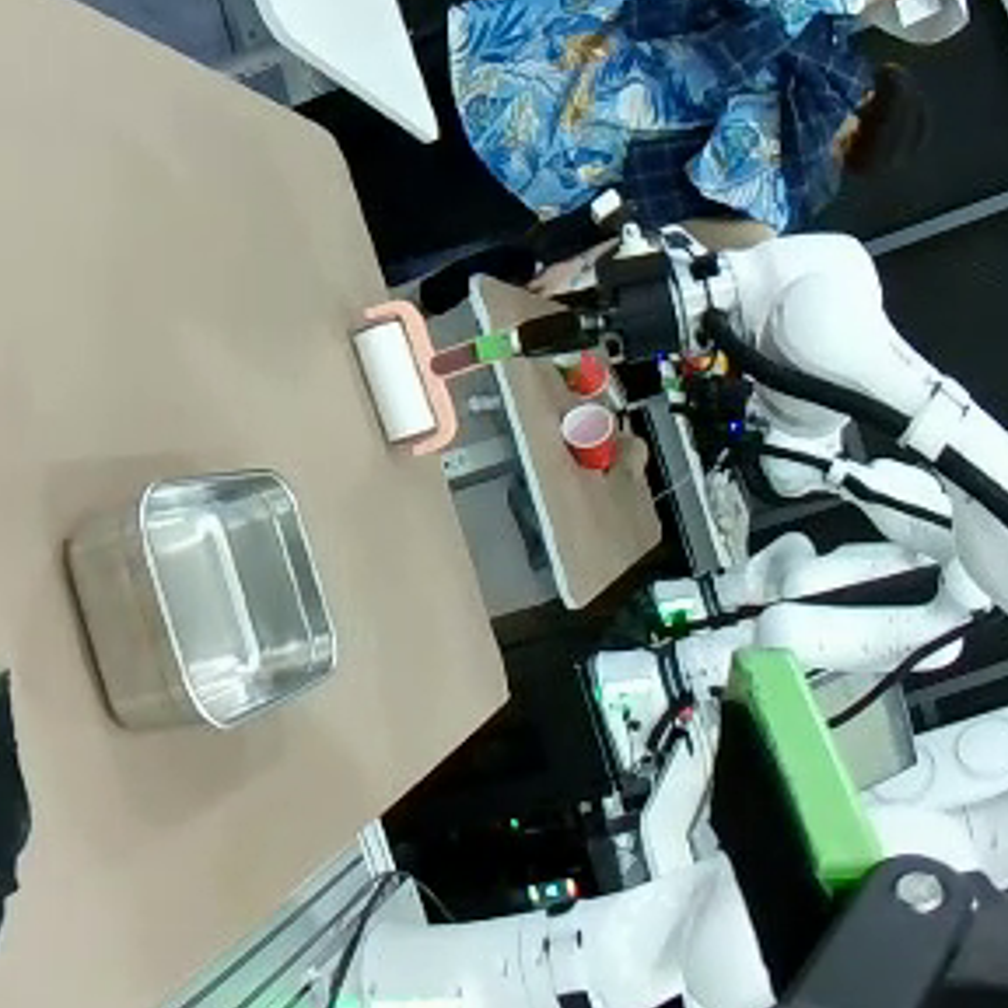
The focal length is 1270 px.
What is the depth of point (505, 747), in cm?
204.8
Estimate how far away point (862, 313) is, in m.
0.936
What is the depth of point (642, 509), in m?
2.743
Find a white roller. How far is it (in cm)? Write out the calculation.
Location: (383, 351)
Edge pixels: (377, 328), (412, 434)
Size in the image = √((412 - 377)² + (434 - 328)²) = 112 px
Real size ≈ 9.7 cm
Distance from the camera = focal length · real size / size in the image = 1270 · 9.7 / 112 = 110.0 cm
